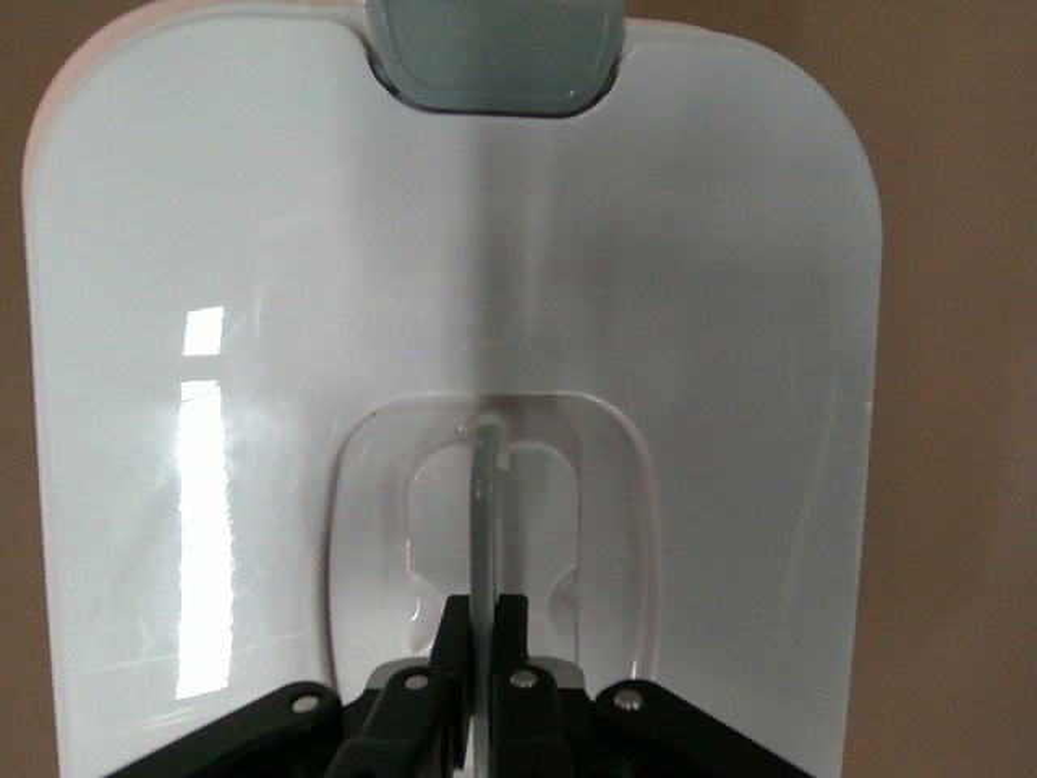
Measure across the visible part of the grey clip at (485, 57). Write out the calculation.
Physical size ~ 6.8 cm
Edges: (381, 57), (618, 57)
Apparent size = 618 - 381 = 237 px
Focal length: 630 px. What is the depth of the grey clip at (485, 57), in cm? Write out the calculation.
Distance = focal length * physical size / apparent size = 630 * 6.8 / 237 = 18.1 cm
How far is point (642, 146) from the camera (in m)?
0.19
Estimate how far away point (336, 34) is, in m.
0.17
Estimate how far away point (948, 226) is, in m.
0.32
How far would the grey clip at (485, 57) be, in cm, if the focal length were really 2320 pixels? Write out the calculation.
Distance = focal length * physical size / apparent size = 2320 * 6.8 / 237 = 66.6 cm
